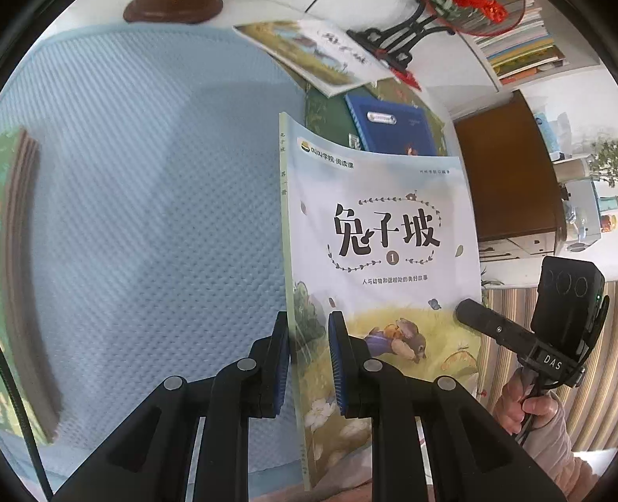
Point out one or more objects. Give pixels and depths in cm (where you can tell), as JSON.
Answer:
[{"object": "white picture book", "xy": [310, 52], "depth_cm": 23.4}, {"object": "black stand", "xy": [394, 36]}, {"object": "blue-grey mat", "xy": [153, 210], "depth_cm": 14.5}, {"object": "pale picture book", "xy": [382, 238], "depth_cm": 16.1}]

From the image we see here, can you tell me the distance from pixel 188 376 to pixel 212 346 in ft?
0.105

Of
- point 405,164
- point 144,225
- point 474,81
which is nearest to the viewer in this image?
point 144,225

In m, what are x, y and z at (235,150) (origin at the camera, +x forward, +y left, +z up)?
(0.182, 0.061, 0.083)

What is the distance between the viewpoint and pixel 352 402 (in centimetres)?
6.2

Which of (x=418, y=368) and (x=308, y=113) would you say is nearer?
(x=418, y=368)

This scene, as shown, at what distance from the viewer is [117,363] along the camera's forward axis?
0.117 m

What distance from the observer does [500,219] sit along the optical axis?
465mm

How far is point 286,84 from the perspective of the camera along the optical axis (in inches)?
8.54

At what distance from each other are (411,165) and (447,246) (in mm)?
71

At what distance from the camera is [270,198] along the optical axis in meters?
0.196

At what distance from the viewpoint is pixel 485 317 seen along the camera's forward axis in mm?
142

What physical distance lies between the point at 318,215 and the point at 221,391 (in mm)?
110

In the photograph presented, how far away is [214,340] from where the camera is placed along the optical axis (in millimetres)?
162

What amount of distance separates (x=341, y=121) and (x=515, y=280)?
1671 mm

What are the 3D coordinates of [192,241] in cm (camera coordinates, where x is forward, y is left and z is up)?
(16.0, 8.4, 0.7)

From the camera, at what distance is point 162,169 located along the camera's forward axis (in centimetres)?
15.0

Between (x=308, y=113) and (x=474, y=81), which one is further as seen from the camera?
(x=474, y=81)
